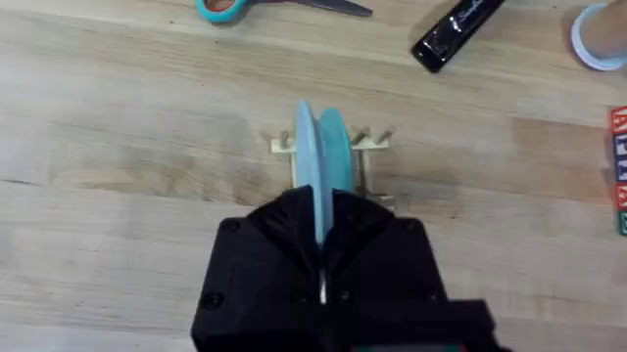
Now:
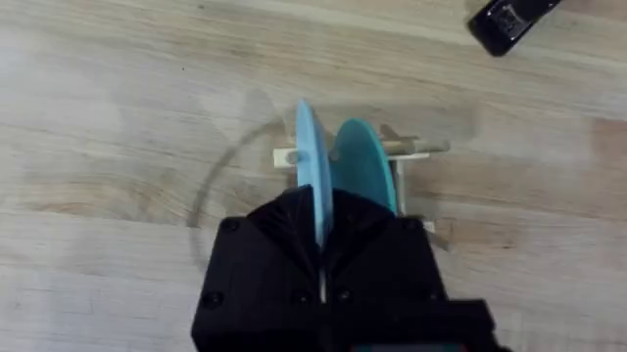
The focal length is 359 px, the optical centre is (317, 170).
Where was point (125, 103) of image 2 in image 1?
[160, 109]
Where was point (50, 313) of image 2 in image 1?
[96, 268]
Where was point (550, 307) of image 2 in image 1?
[493, 266]
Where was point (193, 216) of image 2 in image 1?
[208, 193]
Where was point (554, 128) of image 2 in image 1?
[483, 125]
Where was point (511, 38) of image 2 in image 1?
[442, 60]
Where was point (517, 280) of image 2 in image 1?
[464, 243]
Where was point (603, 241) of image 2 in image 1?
[531, 212]
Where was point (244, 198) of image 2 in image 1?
[247, 179]
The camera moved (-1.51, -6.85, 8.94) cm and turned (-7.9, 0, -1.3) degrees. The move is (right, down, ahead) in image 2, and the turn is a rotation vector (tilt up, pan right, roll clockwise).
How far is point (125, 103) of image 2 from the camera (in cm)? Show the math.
Same point in image 1: (160, 109)
Lens distortion: small
Without the rotation = (160, 109) rotated by (7.9, 0, 1.3) degrees = (157, 53)
Parallax in y = 53 - 103 = -50 px
Pixels from centre = 53 - 170 = -117 px
Depth = (focal length × move down - pixels from centre × move ahead) / parallax = (359 × (-6.85) - (-117) × 8.94) / (-50) = (-2459.15 - (-1045.98)) / (-50) = -1413.17 / (-50) = 28.3 cm
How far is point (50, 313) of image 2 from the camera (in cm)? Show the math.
Same point in image 1: (96, 268)
Lens distortion: small
Without the rotation = (96, 268) rotated by (7.9, 0, 1.3) degrees = (100, 212)
Parallax in y = 212 - 313 = -101 px
Pixels from centre = 212 - 170 = 42 px
Depth = (focal length × move down - pixels from centre × move ahead) / parallax = (359 × (-6.85) - 42 × 8.94) / (-101) = (-2459.15 - 375.48) / (-101) = -2834.63 / (-101) = 28.1 cm
